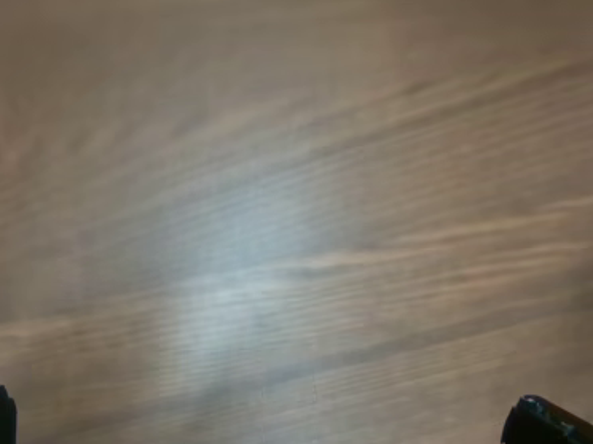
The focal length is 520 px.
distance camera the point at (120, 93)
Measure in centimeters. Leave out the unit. 37.0
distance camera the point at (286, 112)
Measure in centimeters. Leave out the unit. 39.8
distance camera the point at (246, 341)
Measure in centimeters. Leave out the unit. 35.5
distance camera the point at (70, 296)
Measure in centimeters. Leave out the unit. 33.3
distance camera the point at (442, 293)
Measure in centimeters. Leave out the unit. 39.7
